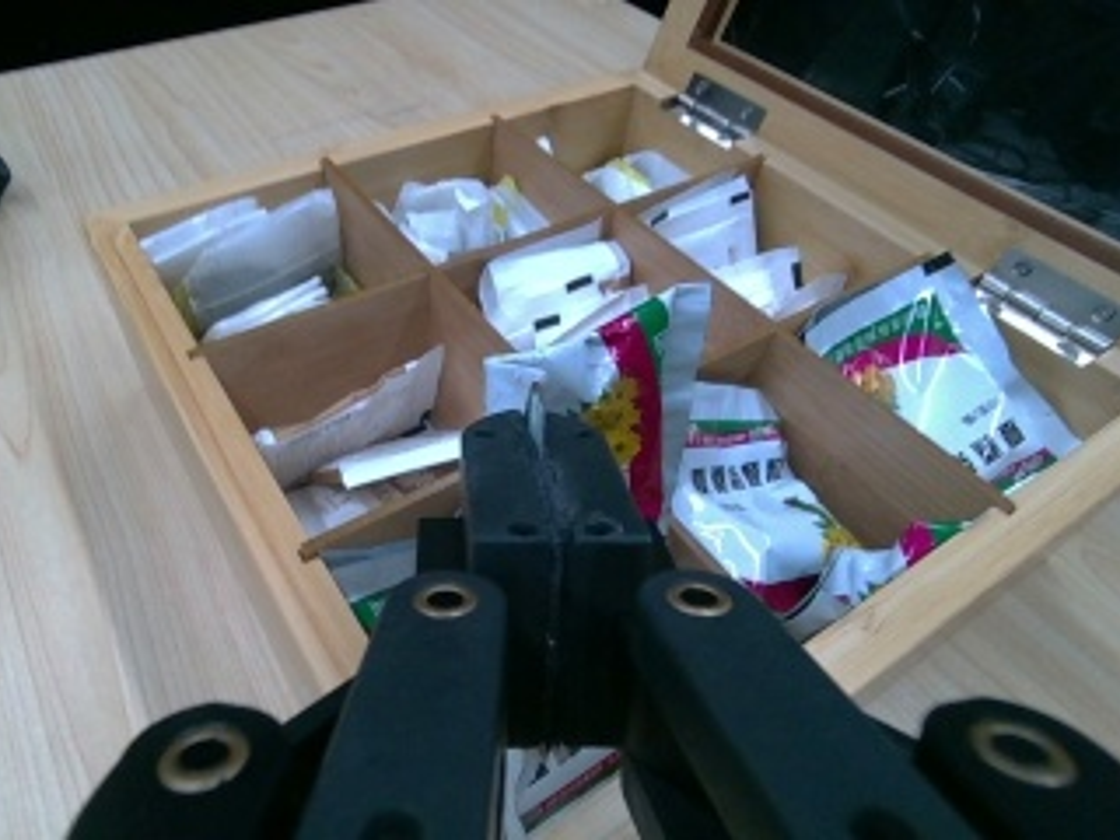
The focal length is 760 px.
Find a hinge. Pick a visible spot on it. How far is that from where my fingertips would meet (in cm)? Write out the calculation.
Where the fingertips would meet: at (524, 464), depth ≈ 11.2 cm
Hinge: at (1034, 295), depth ≈ 22.4 cm
Forward = object depth − fingertip depth = 22.4 − 11.2 = 11.2 cm
Right of the fingertips ≈ 16.0 cm
Down from the fingertips ≈ -4.3 cm
Straight-line distance = √(forward² + right² + down²) = √(11.2² + 16.0² + (-4.3)²) = 20.0 cm
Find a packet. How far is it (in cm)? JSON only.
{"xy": [911, 337], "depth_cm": 22.6}
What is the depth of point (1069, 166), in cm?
149.4
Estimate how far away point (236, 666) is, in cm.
21.7
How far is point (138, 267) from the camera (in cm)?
21.8
